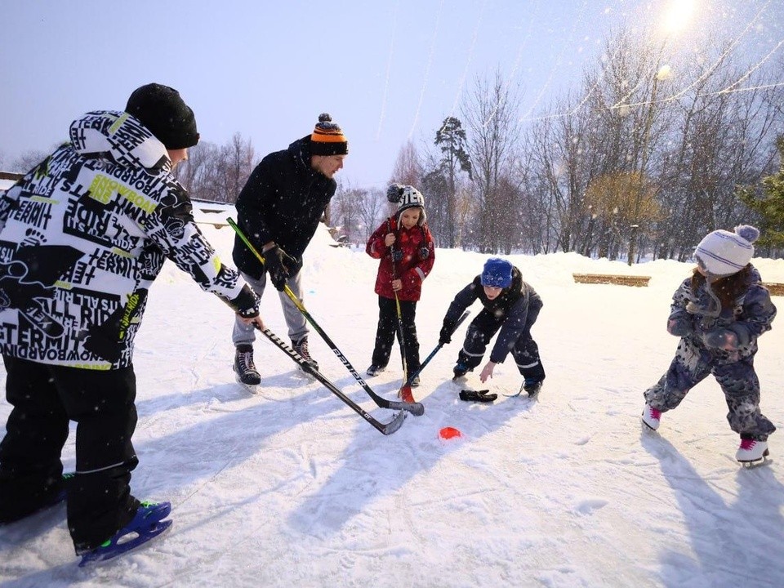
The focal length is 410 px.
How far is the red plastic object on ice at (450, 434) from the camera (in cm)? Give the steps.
Endpoints: (438, 435), (461, 431)
True span ~ 16.6 cm
Apparent span = sqrt((461 - 438)**2 + (435 - 431)**2) = 23 px
Depth = focal length * true span / apparent span = 410 * 16.6 / 23 = 295.9 cm
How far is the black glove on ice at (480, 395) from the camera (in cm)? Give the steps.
Endpoints: (459, 395), (497, 396)
True span ~ 34.0 cm
Apparent span = sqrt((497 - 459)**2 + (396 - 395)**2) = 38 px
Depth = focal length * true span / apparent span = 410 * 34.0 / 38 = 366.8 cm
